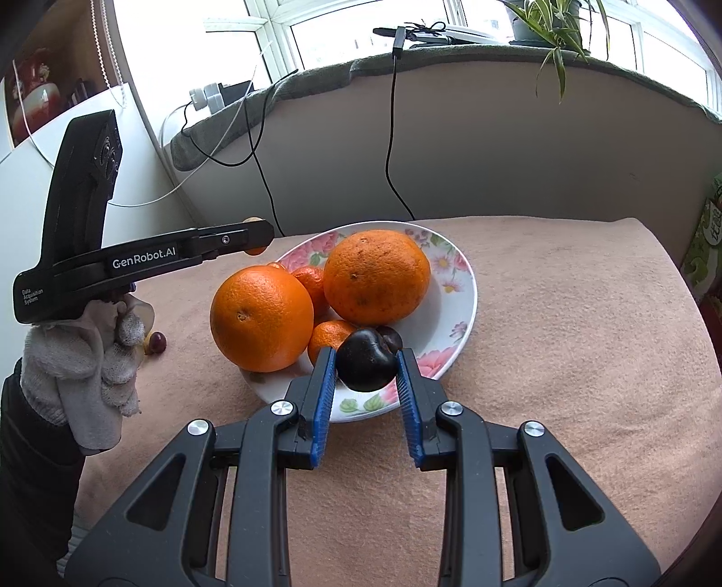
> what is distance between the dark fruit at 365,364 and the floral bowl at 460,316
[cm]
around 7.9 cm
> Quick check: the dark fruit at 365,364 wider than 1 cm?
yes
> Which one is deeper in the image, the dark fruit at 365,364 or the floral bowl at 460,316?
the floral bowl
